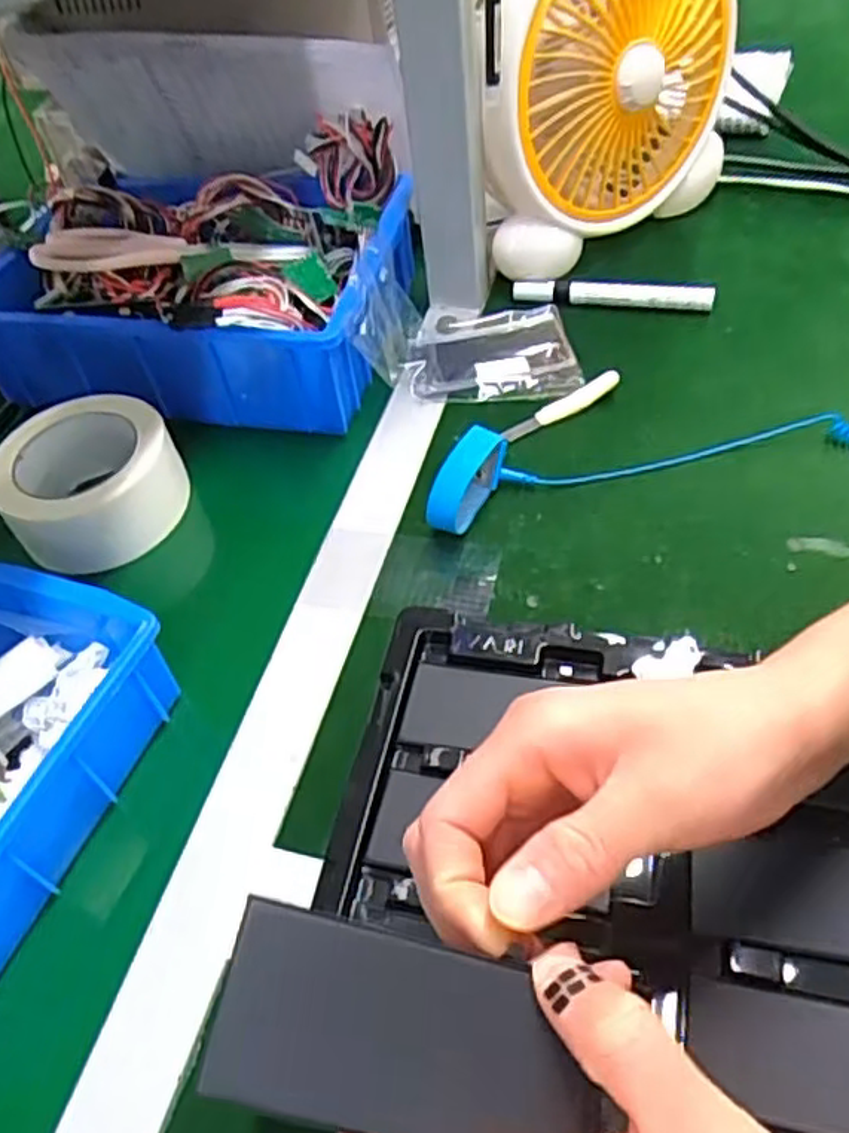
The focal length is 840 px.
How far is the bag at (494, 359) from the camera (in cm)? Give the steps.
Edges: (406, 365), (574, 351)
True span ≈ 11.9 cm
Span in the image = √((574 − 406)² + (365 − 351)²) = 169 px
Distance from the camera = focal length × true span ÷ span in the image = 840 × 11.9 ÷ 169 = 59.1 cm
